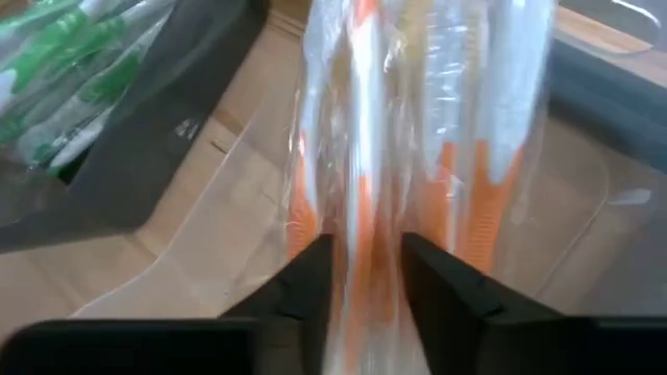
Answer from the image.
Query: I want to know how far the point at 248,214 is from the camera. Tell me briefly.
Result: It's roughly 183 millimetres from the lens.
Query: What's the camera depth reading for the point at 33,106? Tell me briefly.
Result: Approximately 188 millimetres.
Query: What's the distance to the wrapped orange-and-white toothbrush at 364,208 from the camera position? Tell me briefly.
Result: Looks like 103 millimetres.
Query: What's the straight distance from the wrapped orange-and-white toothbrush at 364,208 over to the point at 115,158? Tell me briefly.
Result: It comes to 141 millimetres.
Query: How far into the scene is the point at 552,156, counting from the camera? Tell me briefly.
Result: 140 millimetres.
